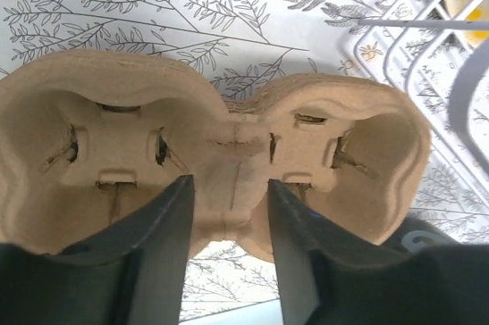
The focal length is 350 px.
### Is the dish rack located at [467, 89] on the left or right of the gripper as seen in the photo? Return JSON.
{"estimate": "right"}

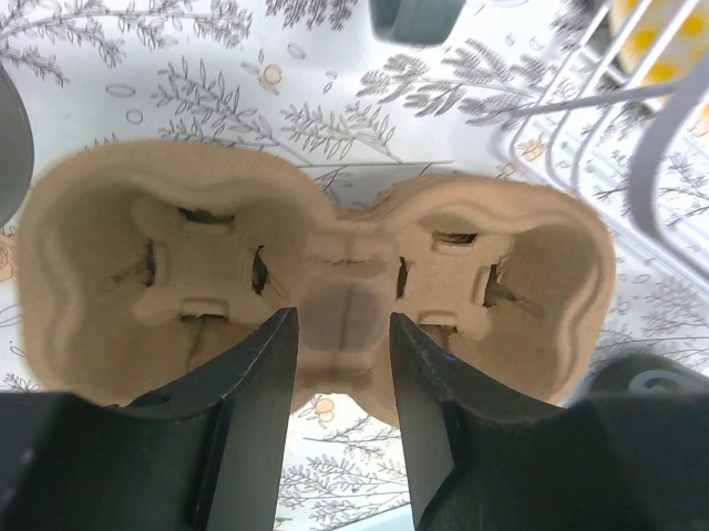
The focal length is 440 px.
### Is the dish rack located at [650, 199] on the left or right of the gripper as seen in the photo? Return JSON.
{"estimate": "right"}

